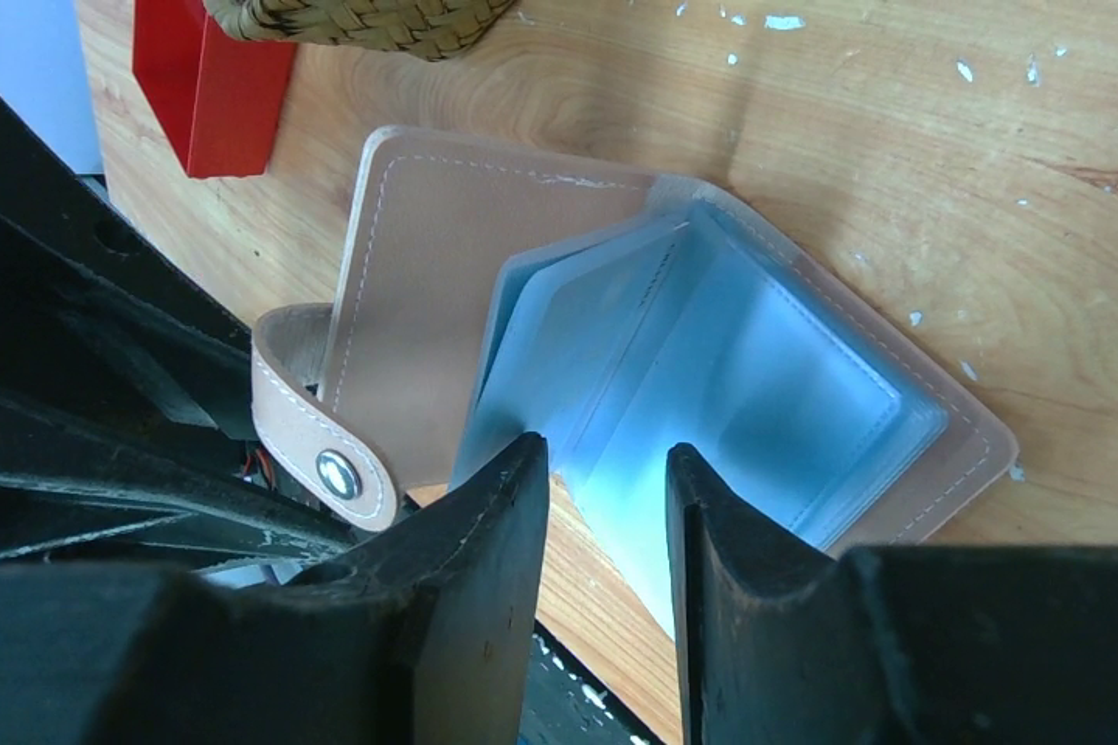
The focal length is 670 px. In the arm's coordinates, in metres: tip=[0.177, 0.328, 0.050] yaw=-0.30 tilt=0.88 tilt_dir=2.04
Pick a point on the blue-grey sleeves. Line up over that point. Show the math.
Blue-grey sleeves: pixel (725, 373)
Where the gripper would land: (651, 428)
Offset right in the picture: about 0.021 m
Offset up in the picture: about 0.018 m
Picture right, in the arm's axes = (cos(yaw), sin(yaw)) = (cos(-0.30), sin(-0.30)) = (0.955, -0.296)
Picture up, in the arm's axes = (-sin(yaw), cos(yaw)) = (0.296, 0.955)
Move = offset right * picture right + offset up * picture up = 0.021 * (0.955, -0.296) + 0.018 * (0.296, 0.955) = (0.025, 0.011) m
New position = tip + move = (0.177, 0.328) + (0.025, 0.011) = (0.202, 0.339) m
Distance to move = sqrt(0.025^2 + 0.011^2) = 0.027 m
Lined up already (within 0.02 m)? 0.027 >= 0.02, so no
